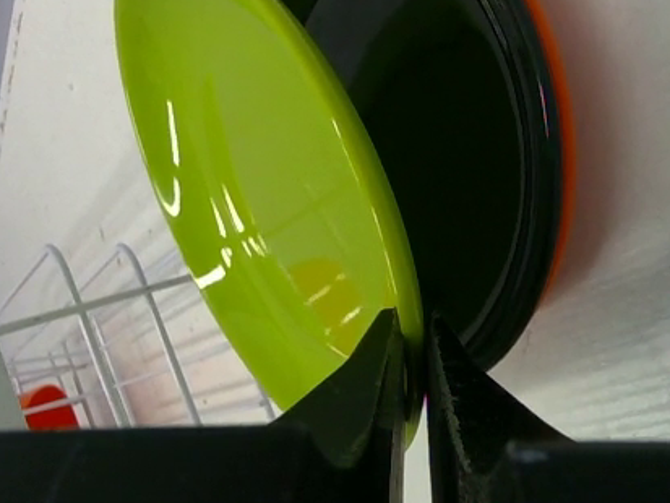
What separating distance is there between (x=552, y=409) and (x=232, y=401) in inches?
8.64

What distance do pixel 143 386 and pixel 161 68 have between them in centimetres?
32.8

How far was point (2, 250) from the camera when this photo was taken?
0.748 metres

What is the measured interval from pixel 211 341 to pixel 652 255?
0.267m

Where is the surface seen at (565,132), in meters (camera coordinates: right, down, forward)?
(0.050, -0.026, 0.133)

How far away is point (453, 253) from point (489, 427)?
0.323 ft

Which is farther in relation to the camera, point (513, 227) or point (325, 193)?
point (325, 193)

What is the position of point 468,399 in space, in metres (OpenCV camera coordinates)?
(0.019, 0.021, 0.090)

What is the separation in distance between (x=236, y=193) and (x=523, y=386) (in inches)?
4.40

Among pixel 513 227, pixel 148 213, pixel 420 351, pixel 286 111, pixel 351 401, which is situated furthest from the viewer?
pixel 148 213

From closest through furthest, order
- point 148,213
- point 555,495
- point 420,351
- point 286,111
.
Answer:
1. point 555,495
2. point 420,351
3. point 286,111
4. point 148,213

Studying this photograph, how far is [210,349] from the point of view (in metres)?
0.371

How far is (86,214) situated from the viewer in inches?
19.01

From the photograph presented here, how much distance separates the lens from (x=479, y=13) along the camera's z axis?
0.466 feet

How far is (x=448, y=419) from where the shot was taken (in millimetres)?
84

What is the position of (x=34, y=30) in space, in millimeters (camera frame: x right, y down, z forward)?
(-208, -155, 467)

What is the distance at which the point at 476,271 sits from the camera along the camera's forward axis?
6.57 inches

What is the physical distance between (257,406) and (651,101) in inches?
10.29

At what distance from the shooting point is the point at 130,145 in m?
0.385

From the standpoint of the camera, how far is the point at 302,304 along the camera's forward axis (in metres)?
0.210

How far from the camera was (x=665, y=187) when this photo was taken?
0.139 m

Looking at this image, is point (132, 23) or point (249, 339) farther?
point (249, 339)

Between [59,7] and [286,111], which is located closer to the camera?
[286,111]
